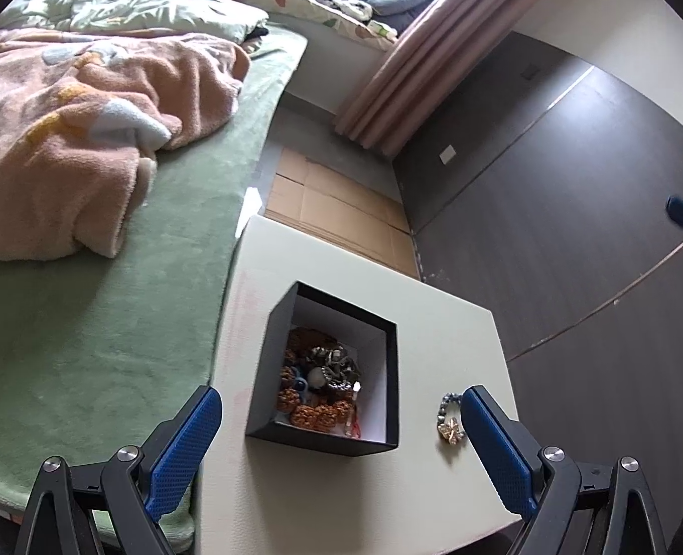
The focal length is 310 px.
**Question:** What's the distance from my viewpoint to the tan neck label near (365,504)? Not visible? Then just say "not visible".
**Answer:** not visible

**Question:** Give a pixel on a black open box, and its distance along the optical axis in m. Not visible? Then just say "not visible".
**Answer:** (386,444), 0.199m

